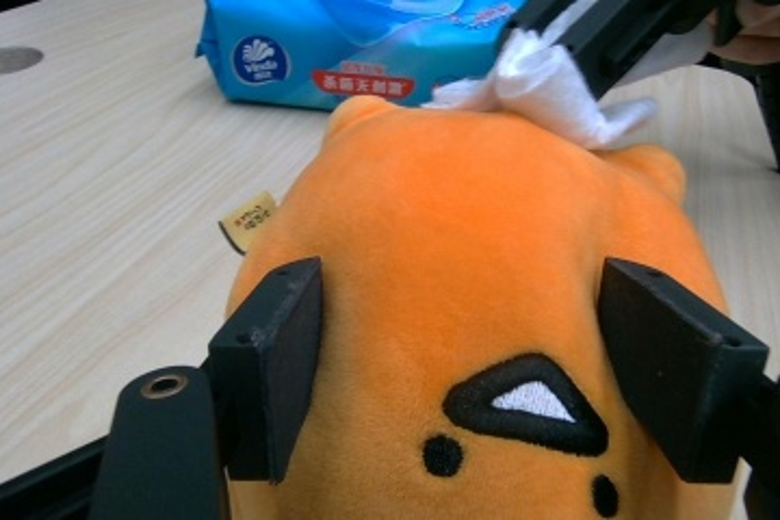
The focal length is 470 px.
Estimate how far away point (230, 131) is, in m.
0.282
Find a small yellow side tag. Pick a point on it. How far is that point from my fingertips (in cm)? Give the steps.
Where the fingertips would meet: pixel (460, 291), depth ~ 11.4 cm
Small yellow side tag: pixel (250, 219), depth ~ 11.1 cm
Forward = object depth - fingertip depth = 11.1 - 11.4 = -0.3 cm
Right of the fingertips ~ -5.0 cm
Down from the fingertips ~ -1.7 cm
Total distance = sqrt(forward**2 + right**2 + down**2) = sqrt((-0.3)**2 + (-5.0)**2 + (-1.7)**2) = 5.3 cm
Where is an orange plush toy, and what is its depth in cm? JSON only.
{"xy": [471, 293], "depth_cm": 8.1}
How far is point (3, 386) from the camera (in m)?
0.161
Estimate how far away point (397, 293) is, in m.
0.083
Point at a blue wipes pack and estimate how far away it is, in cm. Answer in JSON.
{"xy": [352, 50], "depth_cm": 26.8}
